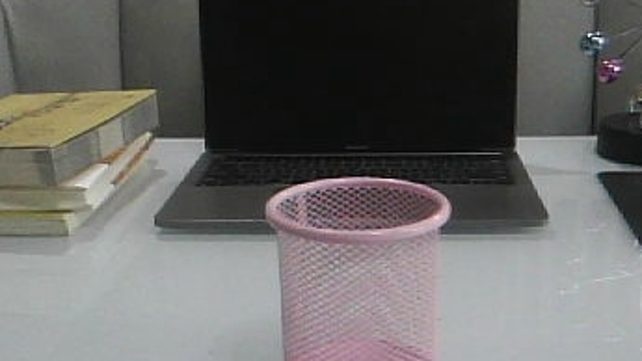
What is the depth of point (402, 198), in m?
0.479
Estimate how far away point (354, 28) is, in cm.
86.0
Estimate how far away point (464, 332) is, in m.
0.546
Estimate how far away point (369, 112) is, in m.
0.877
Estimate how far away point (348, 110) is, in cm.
87.6
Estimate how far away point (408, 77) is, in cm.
86.9
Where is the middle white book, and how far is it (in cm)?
(75, 194), 69.7 cm
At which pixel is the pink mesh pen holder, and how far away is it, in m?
(360, 252), 0.413 m
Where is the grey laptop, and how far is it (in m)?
(369, 49), 0.864 m
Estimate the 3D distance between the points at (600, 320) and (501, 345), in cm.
7.1
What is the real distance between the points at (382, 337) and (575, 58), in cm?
80.9
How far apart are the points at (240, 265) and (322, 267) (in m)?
0.243
